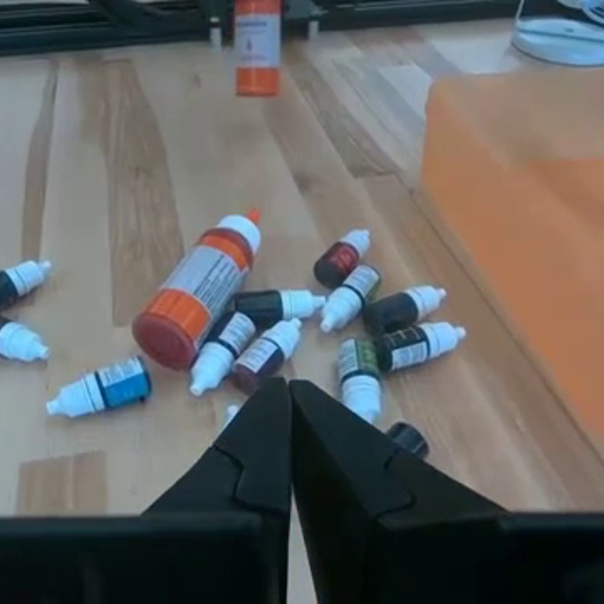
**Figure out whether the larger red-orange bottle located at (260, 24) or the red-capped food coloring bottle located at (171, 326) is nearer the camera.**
The red-capped food coloring bottle.

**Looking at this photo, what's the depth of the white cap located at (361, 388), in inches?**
Somewhere near 9.8 in.

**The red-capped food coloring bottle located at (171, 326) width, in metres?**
Roughly 0.032 m.

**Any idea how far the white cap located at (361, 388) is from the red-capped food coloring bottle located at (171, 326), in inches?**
I'd say 3.6 in.

